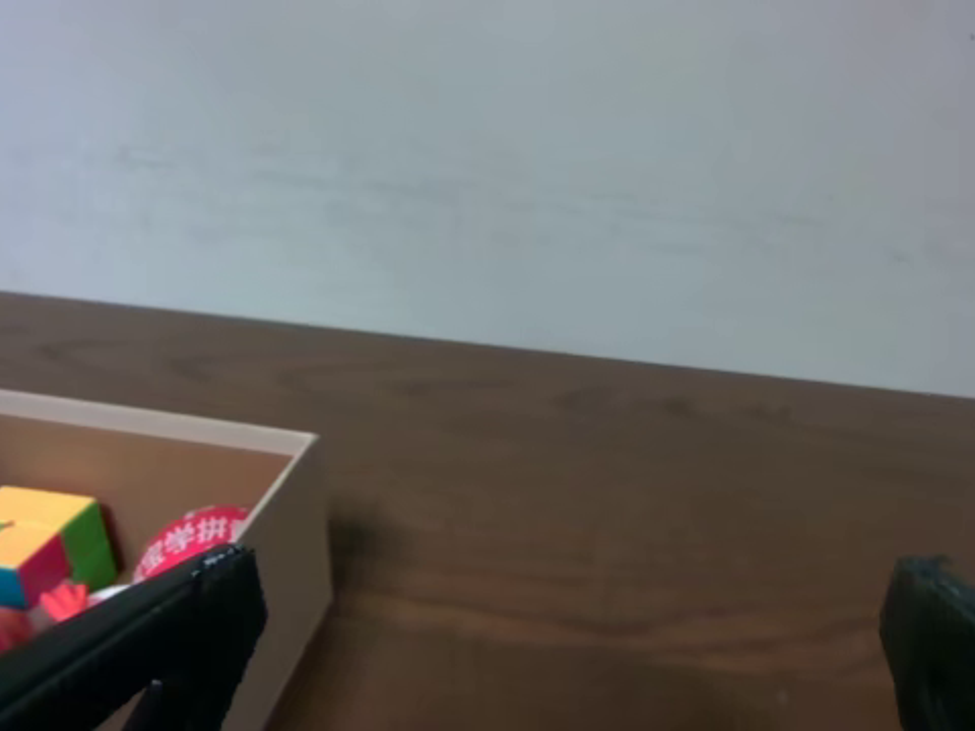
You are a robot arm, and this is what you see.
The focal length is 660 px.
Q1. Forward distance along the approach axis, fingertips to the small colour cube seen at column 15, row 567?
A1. 14.6 cm.

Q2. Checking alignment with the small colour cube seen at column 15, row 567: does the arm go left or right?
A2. Left.

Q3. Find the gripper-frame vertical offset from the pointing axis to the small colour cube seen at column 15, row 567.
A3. 12.6 cm down.

